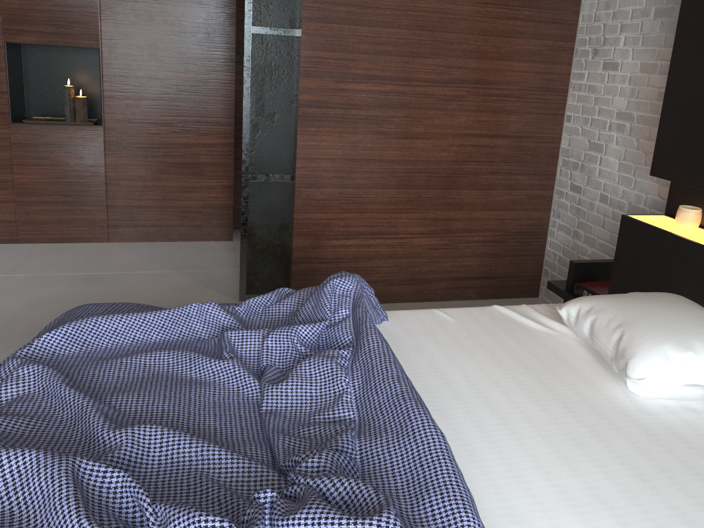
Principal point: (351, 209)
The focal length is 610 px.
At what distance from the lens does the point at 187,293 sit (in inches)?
134

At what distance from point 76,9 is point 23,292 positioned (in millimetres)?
1770

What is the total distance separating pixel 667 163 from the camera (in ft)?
8.00

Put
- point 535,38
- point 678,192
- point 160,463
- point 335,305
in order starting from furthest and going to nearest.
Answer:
point 535,38 > point 678,192 > point 335,305 > point 160,463

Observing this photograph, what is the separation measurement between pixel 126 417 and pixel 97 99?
3.44 m

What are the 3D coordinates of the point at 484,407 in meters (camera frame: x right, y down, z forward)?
(0.36, 0.53, 1.64)

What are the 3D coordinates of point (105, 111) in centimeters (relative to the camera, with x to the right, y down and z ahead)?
(-161, -64, 397)

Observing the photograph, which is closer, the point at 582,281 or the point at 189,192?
the point at 582,281

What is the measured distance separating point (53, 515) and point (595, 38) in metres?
3.12

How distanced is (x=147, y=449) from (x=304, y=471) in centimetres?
33

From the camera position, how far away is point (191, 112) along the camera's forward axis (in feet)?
13.5

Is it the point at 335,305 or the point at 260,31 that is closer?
the point at 335,305

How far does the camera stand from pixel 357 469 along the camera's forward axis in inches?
45.7

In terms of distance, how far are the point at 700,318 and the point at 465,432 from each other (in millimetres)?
879

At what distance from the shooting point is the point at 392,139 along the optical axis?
10.5 ft

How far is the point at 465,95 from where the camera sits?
324 cm

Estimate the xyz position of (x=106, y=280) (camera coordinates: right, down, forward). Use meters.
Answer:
(-1.42, 0.41, 3.52)

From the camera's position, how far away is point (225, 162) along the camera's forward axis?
4241mm

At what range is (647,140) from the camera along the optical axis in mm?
2798

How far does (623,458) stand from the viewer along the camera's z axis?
57.5 inches

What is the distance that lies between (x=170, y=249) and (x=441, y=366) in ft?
8.99

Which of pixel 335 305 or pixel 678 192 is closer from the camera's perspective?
pixel 335 305

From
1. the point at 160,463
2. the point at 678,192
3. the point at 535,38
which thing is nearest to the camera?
the point at 160,463
